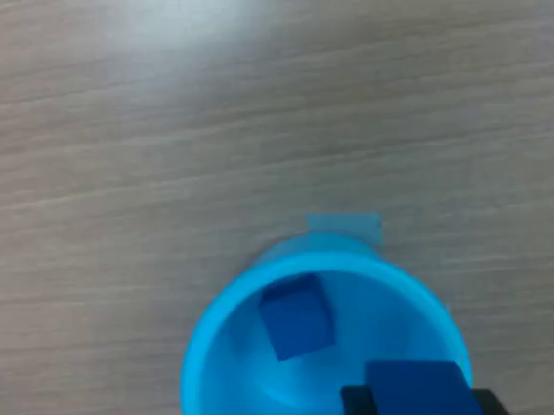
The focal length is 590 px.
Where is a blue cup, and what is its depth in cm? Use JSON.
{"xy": [247, 399], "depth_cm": 26.3}
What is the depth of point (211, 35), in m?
0.26
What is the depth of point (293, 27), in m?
0.26
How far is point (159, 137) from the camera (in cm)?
26.3
